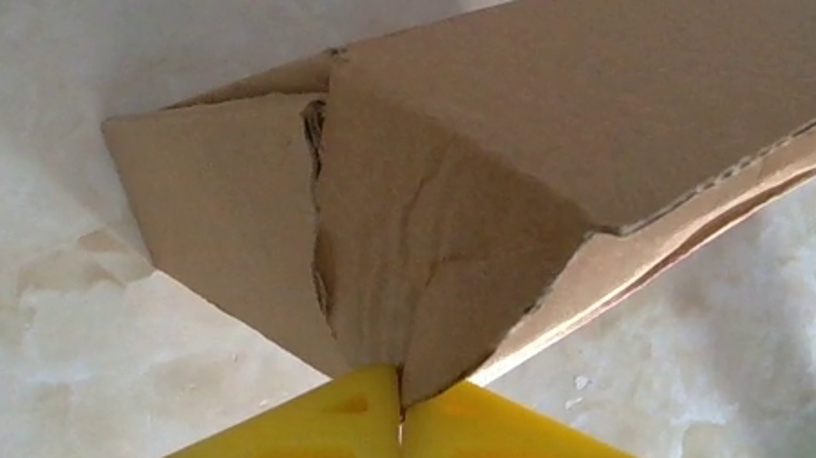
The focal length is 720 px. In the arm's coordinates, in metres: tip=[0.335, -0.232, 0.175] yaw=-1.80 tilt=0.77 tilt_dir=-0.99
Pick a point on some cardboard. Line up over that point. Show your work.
Cardboard: pixel (426, 200)
Spot straight below the gripper: (121, 284)
Gap right in the picture ≈ -0.004 m
Gap up in the picture ≈ 0.027 m
Picture right, in the arm's axes = (cos(yaw), sin(yaw)) = (cos(-1.80), sin(-1.80)) = (-0.227, -0.974)
Picture up, in the arm's axes = (-sin(yaw), cos(yaw)) = (0.974, -0.227)
Move = gap right × picture right + gap up × picture up = -0.004 × (-0.227, -0.974) + 0.027 × (0.974, -0.227) = (0.027, -0.002) m
New position = tip + move = (0.335, -0.232) + (0.027, -0.002) = (0.362, -0.234) m
Length of the move = √(0.027² + (-0.002)²) = 0.027 m
Lined up already (within 0.02 m)? 0.027 ≥ 0.02, so no
